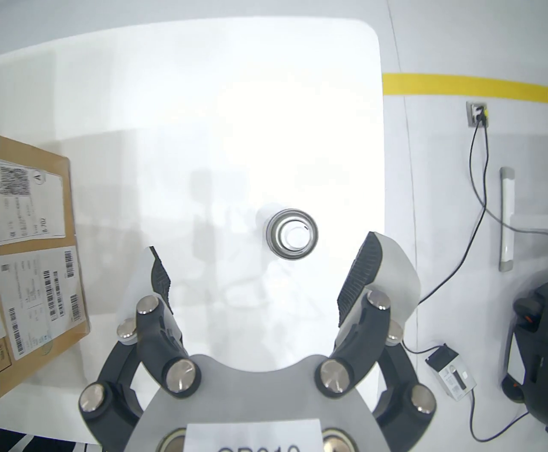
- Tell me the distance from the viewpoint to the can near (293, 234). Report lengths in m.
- 0.156 m
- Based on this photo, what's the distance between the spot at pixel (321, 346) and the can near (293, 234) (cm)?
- 19.6 cm
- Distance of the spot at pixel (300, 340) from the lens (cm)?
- 27.1 cm
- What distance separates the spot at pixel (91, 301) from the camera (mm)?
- 264 mm
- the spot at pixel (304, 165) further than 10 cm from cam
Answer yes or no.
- Yes
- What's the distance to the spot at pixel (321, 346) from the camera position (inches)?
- 10.7 in
